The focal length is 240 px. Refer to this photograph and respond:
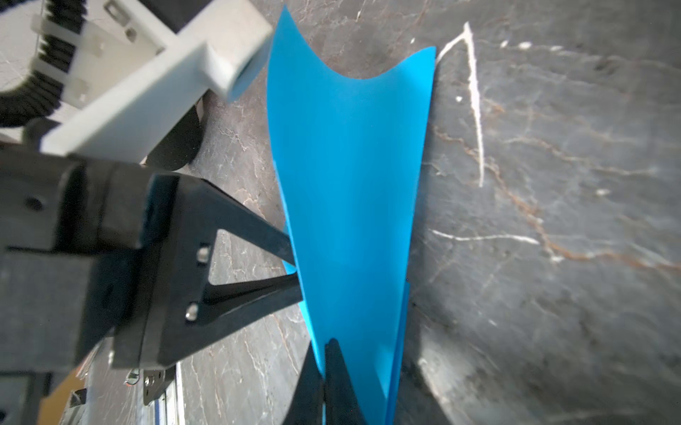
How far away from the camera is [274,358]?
15.0 cm

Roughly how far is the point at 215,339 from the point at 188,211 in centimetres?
5.1

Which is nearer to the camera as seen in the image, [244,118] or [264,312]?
[264,312]

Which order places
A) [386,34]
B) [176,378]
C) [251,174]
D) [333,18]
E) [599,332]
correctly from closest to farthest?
[599,332] < [386,34] < [333,18] < [251,174] < [176,378]

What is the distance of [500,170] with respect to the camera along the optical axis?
87mm

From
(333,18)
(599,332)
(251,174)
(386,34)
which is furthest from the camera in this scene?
(251,174)

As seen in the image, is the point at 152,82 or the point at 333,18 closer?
the point at 152,82

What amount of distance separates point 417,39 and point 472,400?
147 millimetres

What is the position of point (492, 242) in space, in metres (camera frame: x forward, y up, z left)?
(0.084, -0.010, -0.059)

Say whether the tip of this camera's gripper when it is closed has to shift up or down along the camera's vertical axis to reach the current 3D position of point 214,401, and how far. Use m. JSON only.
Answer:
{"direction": "down", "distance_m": 0.088}

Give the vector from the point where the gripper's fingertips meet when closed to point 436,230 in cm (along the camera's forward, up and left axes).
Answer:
(0.3, 4.4, -4.6)

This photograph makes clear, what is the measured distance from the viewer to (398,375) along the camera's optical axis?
3.59 inches

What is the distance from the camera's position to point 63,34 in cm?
7.9

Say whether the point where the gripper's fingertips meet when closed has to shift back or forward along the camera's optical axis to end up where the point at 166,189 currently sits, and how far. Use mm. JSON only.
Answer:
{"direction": "back", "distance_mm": 19}

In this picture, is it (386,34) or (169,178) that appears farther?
(386,34)

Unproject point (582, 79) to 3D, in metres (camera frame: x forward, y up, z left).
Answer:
(0.076, 0.040, -0.082)

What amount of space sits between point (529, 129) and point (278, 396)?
173 millimetres

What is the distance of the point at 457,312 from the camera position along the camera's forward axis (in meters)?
0.09

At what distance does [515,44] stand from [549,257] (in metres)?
0.07

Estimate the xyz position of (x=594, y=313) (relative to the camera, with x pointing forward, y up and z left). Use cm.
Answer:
(6.6, -2.6, -7.5)

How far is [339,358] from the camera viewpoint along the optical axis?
0.08 m

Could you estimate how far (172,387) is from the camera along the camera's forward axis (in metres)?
0.24

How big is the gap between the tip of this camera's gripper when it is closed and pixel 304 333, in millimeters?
46

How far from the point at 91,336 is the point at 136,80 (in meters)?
0.07

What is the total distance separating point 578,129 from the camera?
75 millimetres

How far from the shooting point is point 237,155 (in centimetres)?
23.9

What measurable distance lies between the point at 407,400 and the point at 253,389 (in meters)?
0.11
